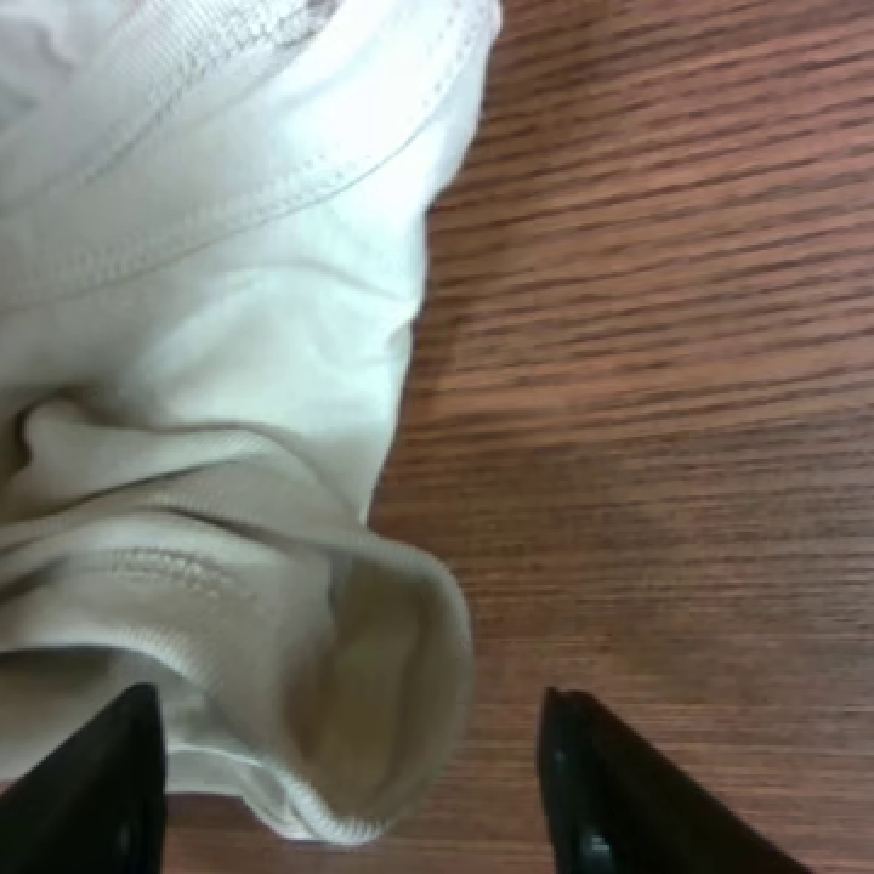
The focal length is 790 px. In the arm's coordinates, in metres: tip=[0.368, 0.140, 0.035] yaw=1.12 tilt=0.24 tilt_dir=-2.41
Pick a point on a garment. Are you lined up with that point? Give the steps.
Garment: pixel (15, 277)
Where the gripper would land: (405, 619)
Offset right in the image ≈ -0.065 m
Offset up in the image ≈ 0.046 m
Image right, in the arm's axes = (cos(yaw), sin(yaw)) = (cos(1.12), sin(1.12)) = (0.436, 0.900)
Image up, in the arm's axes = (-sin(yaw), cos(yaw)) = (-0.900, 0.436)
Move = offset right × image right + offset up × image up = -0.065 × (0.436, 0.900) + 0.046 × (-0.900, 0.436) = (-0.070, -0.038) m
New position = tip + move = (0.368, 0.140) + (-0.070, -0.038) = (0.298, 0.102) m
Length of the move = √((-0.070)² + (-0.038)²) = 0.080 m
Lined up (within 0.02 m)? 0.080 ≥ 0.02, so no
